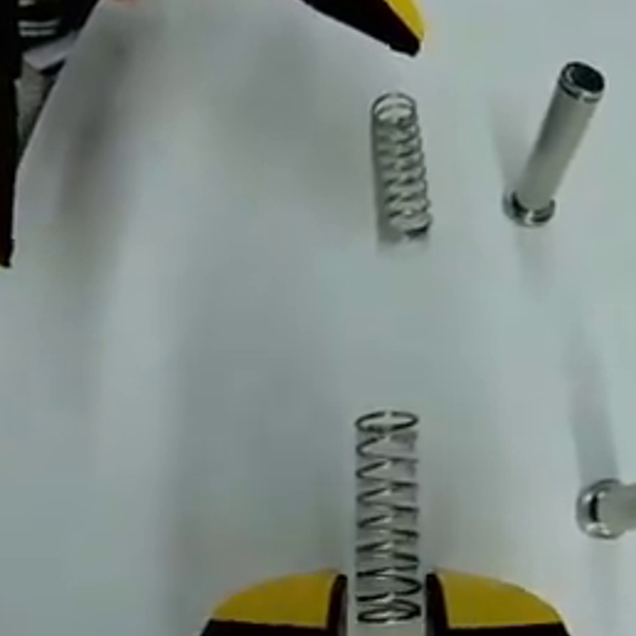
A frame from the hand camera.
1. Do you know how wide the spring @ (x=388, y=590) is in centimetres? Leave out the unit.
1.6
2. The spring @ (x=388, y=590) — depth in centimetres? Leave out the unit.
11.9
